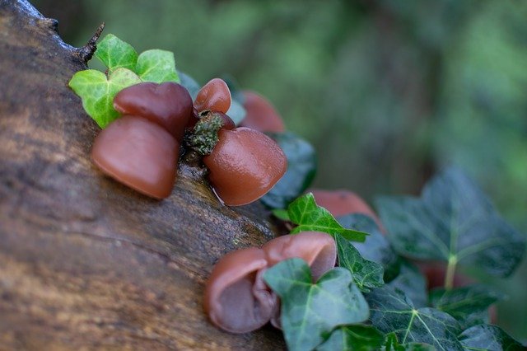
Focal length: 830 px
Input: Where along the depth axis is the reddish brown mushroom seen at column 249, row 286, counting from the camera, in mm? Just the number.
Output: 258
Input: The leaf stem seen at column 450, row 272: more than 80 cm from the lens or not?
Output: no
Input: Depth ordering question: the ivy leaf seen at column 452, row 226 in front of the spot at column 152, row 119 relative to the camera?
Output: no
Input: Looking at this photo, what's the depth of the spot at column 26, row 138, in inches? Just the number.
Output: 9.9
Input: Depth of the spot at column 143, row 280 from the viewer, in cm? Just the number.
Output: 25.0
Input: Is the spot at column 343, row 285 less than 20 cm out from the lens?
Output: no
